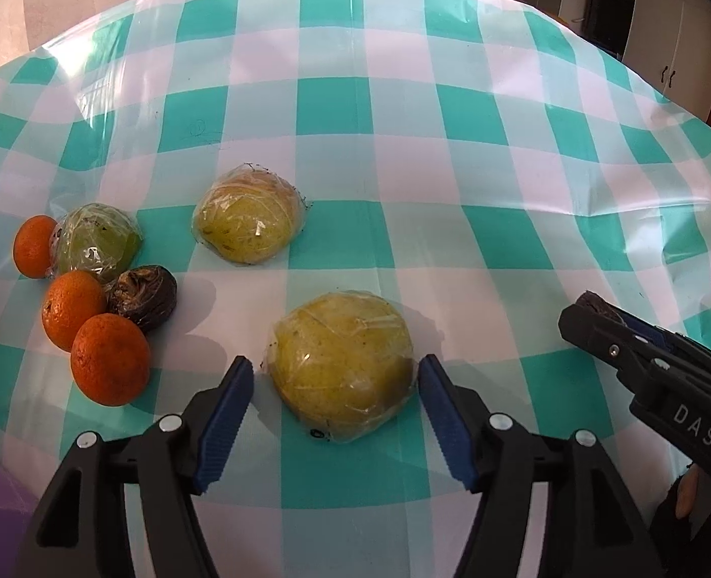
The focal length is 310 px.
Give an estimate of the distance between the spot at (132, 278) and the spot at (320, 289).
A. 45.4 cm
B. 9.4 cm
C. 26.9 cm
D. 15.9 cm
B
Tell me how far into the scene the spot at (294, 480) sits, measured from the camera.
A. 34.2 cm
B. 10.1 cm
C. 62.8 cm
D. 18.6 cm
B
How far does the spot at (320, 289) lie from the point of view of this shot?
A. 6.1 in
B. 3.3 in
A
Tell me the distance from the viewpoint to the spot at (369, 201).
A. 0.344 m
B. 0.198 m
B
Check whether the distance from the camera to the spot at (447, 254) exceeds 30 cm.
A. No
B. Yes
A
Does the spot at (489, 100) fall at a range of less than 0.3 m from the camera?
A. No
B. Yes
B
